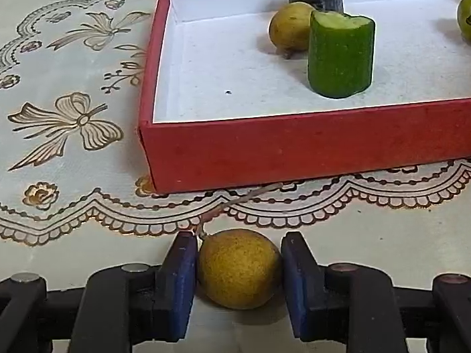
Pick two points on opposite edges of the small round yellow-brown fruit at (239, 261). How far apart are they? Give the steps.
Real size ≈ 2.4 cm
Endpoints: (239, 228), (239, 309)
Apparent size = 309 - 228 = 81 px
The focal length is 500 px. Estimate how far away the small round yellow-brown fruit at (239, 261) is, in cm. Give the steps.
Distance = focal length * real size / apparent size = 500 * 2.4 / 81 = 14.8 cm
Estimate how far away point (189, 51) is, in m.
0.305
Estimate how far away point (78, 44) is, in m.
0.334
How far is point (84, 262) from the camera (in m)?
0.176
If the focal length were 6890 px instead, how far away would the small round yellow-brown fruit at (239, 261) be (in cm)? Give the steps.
Distance = focal length * real size / apparent size = 6890 * 2.4 / 81 = 204.1 cm
